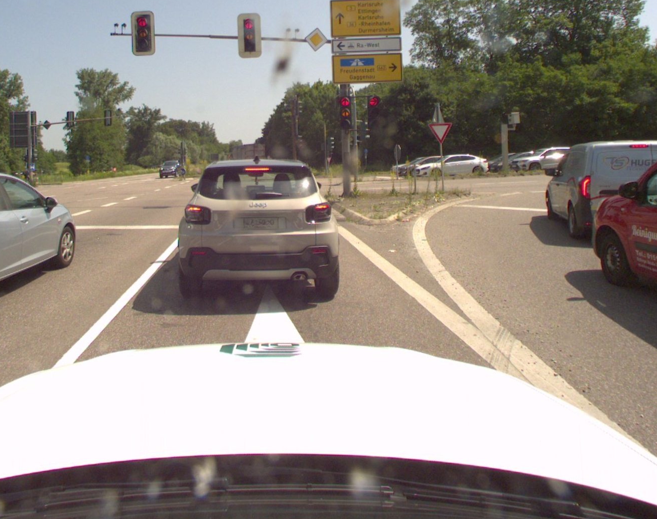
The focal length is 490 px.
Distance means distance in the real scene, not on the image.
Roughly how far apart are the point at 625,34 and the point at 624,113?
16510mm

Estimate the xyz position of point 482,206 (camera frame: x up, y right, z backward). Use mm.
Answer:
(1604, 4335, -14969)

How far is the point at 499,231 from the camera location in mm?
10549

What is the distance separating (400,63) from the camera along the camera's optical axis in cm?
1627

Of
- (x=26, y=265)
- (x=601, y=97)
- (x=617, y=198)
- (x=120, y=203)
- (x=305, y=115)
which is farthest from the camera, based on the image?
(x=305, y=115)

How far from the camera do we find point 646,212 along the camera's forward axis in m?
5.74

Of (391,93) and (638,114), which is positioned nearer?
(638,114)

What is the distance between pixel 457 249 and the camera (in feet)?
28.4

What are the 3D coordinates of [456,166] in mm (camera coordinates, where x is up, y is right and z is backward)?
(5816, 7762, -31426)

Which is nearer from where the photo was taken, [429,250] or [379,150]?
[429,250]

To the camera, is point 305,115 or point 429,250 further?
point 305,115

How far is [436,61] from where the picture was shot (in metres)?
71.4

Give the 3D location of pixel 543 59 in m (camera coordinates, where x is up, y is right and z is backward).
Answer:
(20.40, 21.75, -50.94)

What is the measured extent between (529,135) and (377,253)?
47299 mm

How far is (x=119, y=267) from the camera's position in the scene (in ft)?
22.1

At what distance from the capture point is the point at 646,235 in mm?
5777

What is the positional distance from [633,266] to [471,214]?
7222 millimetres

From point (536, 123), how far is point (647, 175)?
1921 inches

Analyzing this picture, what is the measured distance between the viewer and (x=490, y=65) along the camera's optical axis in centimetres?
6782

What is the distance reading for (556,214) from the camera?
40.5 feet

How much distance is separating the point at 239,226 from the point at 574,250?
241 inches

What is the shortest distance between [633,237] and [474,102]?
49953 mm

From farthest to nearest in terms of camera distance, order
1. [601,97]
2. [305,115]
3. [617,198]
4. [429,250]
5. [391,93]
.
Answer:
[305,115] → [391,93] → [601,97] → [429,250] → [617,198]
